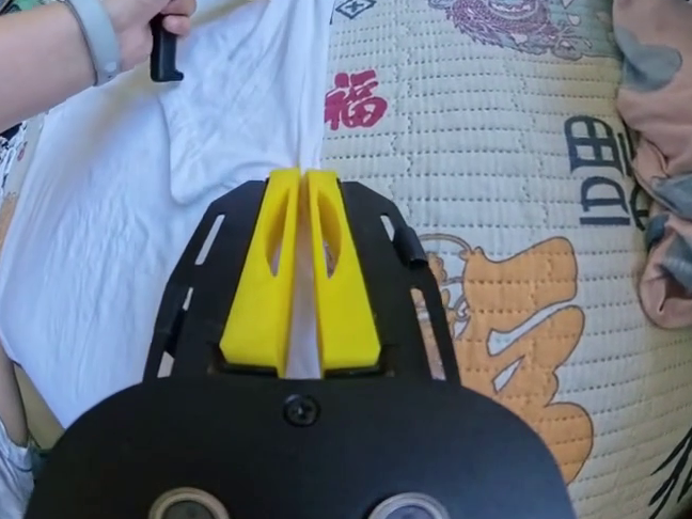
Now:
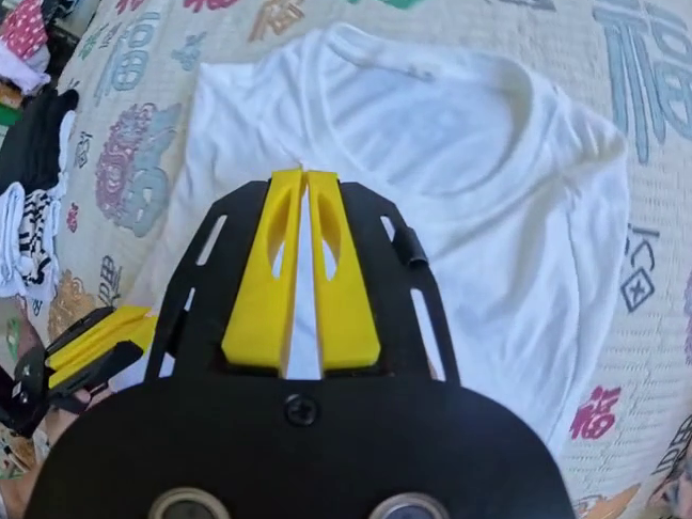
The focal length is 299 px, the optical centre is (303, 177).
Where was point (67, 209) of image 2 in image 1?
[20, 150]
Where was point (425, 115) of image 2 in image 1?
out of view
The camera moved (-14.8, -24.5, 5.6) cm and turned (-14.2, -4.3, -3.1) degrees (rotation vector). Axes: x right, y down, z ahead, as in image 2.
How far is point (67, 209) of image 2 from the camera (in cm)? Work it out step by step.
In image 1: (20, 150)
Lens distortion: too large to triangulate
Estimated depth ≈ 39.1 cm
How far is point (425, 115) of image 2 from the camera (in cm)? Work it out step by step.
In image 1: out of view, so can't triangulate
Estimated depth ≈ 19.0 cm
